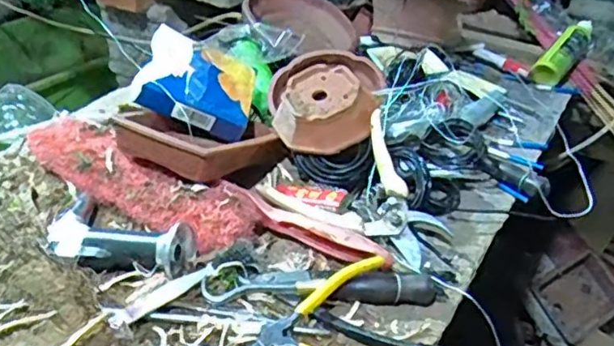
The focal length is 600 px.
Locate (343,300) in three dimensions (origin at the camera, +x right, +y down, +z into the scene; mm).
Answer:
(28, 100, 471)

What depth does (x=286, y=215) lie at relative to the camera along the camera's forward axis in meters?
0.52

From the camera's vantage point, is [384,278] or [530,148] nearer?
[384,278]

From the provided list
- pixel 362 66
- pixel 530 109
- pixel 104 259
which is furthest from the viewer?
pixel 530 109

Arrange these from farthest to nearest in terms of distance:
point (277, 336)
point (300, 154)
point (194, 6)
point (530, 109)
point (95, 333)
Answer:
point (194, 6), point (530, 109), point (300, 154), point (277, 336), point (95, 333)

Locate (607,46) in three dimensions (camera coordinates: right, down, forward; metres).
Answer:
(0.396, -0.166, 0.794)

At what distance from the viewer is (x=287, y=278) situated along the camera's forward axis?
47.3 centimetres

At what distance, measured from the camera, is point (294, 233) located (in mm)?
519

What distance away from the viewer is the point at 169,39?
65.5cm

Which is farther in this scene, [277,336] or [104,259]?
[104,259]

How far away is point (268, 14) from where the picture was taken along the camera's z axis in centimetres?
82.9

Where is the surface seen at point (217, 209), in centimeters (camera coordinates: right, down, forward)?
(-7.6, 3.1, 51.2)

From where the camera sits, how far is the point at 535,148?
664 mm

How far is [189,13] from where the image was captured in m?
1.24

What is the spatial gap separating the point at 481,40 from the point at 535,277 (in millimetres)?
511

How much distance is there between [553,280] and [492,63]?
20.24 inches

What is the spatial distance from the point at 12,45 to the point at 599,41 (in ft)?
4.95

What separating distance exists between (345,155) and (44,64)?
152.3 cm

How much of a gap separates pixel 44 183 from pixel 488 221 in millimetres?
427

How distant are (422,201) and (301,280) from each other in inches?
5.97

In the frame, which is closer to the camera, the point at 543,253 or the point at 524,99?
the point at 524,99

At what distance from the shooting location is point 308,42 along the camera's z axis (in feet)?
2.74

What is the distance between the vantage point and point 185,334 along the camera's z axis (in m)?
0.44
